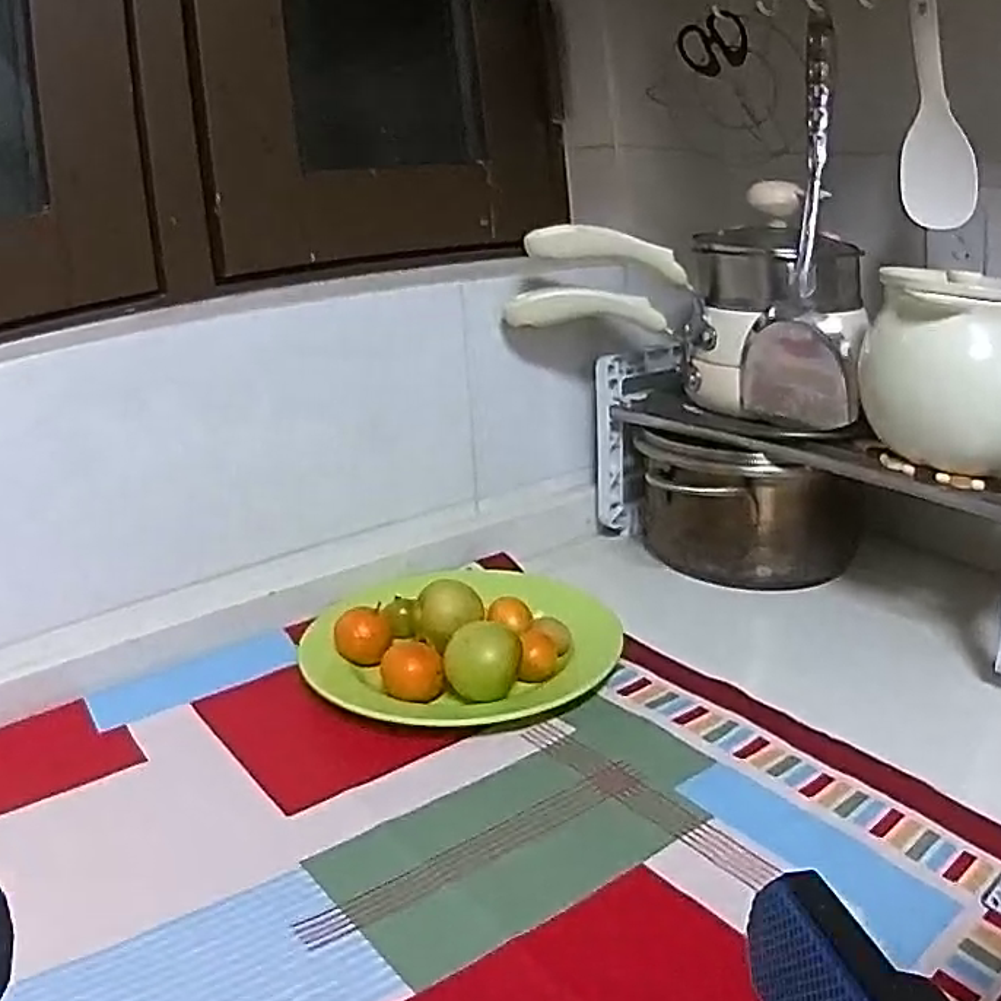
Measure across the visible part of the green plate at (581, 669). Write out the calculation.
Actual size ≈ 22.1 cm
Opposite edges: (296, 647), (622, 647)
Size in the image = 622 − 296 = 326 px
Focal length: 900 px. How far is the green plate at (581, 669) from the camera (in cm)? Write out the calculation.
Depth = focal length × actual size ÷ size in the image = 900 × 22.1 ÷ 326 = 61.0 cm
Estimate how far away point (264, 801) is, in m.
0.50
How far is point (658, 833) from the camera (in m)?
0.43
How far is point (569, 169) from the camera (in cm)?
76.2
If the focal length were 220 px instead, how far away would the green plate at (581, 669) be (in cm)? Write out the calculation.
Depth = focal length × actual size ÷ size in the image = 220 × 22.1 ÷ 326 = 14.9 cm
